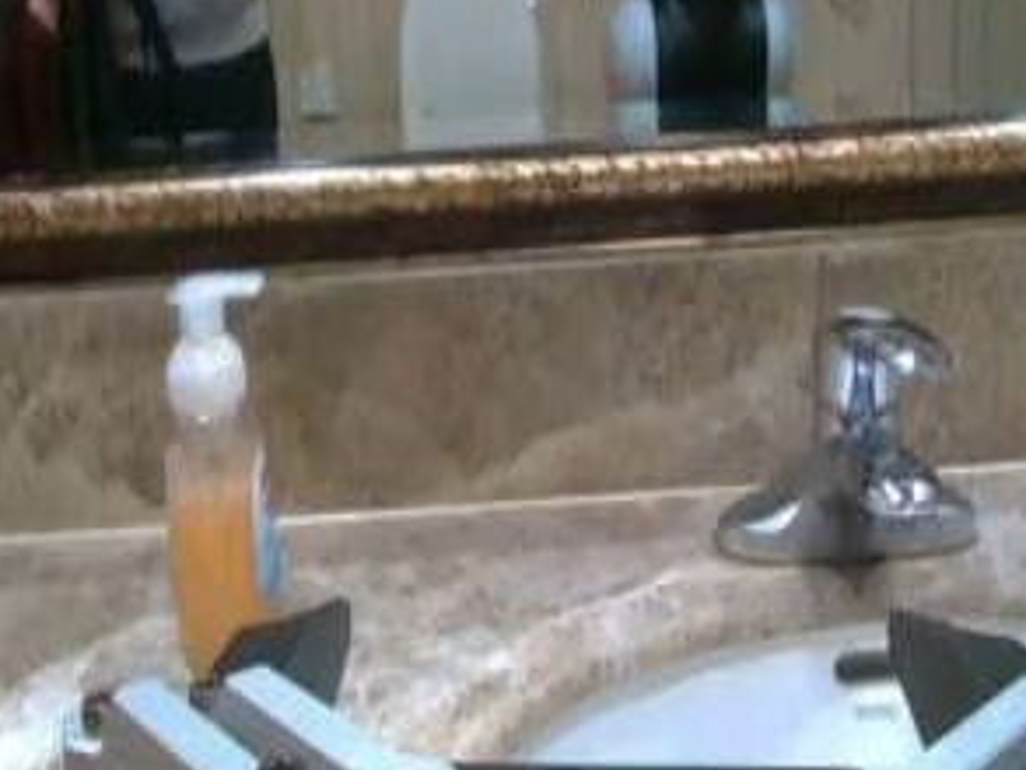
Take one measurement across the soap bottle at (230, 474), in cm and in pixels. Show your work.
Actual size ≈ 4.7 cm
Edge pixels: (168, 476), (266, 474)
Apparent size = √((266 - 168)² + (476 - 474)²) = 98 px
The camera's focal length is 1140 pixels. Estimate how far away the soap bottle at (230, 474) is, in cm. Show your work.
Distance = focal length · actual size / apparent size = 1140 · 4.7 / 98 = 54.7 cm
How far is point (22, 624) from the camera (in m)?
0.601
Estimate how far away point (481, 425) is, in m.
0.729
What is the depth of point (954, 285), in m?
0.725
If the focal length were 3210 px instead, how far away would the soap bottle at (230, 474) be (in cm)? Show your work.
Distance = focal length · actual size / apparent size = 3210 · 4.7 / 98 = 153.9 cm
